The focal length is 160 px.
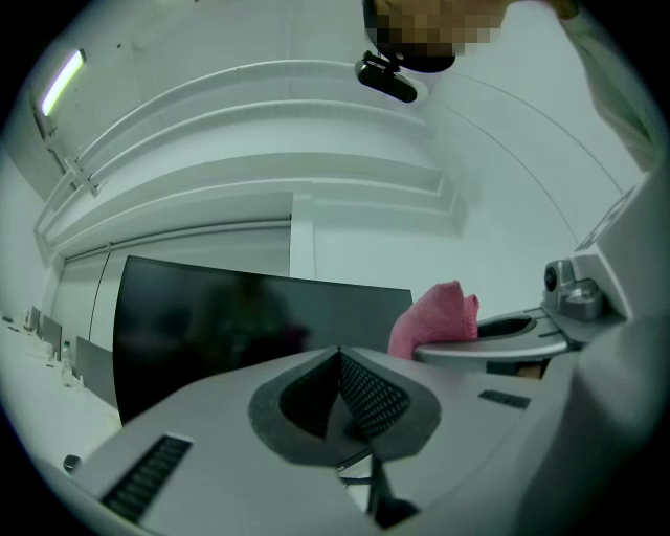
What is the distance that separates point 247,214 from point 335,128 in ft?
2.46

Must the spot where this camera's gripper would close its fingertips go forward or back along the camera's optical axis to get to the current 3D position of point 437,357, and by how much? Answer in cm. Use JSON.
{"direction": "back", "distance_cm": 2.3}

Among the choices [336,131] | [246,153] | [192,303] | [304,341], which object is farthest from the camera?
[336,131]

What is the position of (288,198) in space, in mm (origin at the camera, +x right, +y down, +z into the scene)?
(-242, -361, 748)

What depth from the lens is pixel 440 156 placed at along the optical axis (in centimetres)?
85.5

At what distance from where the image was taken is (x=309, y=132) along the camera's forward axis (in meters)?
0.75

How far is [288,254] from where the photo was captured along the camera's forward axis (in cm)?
79.8

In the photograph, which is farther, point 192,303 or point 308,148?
point 308,148

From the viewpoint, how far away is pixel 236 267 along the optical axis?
2.415ft

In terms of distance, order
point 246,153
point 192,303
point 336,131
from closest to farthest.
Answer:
point 192,303 → point 246,153 → point 336,131

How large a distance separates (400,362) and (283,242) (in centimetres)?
83.8

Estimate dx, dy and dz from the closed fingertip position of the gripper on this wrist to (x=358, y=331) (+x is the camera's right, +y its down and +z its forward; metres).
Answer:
(0.035, 0.065, 0.176)

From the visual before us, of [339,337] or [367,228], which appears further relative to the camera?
[367,228]

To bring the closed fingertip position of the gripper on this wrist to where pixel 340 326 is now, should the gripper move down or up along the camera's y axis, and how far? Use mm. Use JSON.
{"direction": "down", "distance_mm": 47}

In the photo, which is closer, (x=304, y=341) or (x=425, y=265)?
(x=304, y=341)

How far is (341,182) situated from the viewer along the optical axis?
809mm

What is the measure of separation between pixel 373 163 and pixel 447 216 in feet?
1.83

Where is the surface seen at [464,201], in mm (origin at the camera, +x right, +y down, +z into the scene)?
(781, -412, 764)

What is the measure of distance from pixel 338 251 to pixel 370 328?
39.3cm

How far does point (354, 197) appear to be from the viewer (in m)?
0.78

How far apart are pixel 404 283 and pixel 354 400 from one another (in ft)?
2.01

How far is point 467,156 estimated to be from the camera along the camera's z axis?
68.5 cm

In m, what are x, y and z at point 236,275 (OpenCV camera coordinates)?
(-0.141, 0.010, 0.202)

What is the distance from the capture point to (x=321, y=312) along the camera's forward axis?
0.848ft

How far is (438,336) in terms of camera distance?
100mm

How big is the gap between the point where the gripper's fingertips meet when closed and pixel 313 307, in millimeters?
151

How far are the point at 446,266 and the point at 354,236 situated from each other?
1.605 feet
